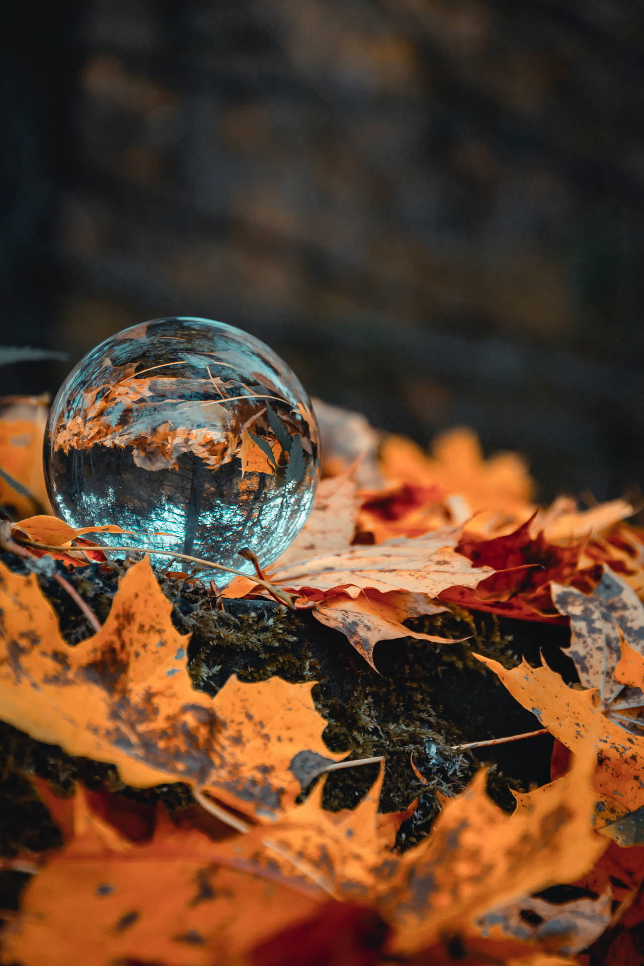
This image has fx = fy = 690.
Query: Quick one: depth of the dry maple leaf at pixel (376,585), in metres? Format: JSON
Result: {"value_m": 0.207}
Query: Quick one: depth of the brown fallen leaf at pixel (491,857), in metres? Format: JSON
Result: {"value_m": 0.142}
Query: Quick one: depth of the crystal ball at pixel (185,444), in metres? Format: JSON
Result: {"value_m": 0.208}
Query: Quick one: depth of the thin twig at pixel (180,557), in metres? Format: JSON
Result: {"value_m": 0.199}
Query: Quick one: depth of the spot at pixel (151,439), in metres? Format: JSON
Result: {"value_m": 0.207}
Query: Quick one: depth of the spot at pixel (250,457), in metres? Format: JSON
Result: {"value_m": 0.214}
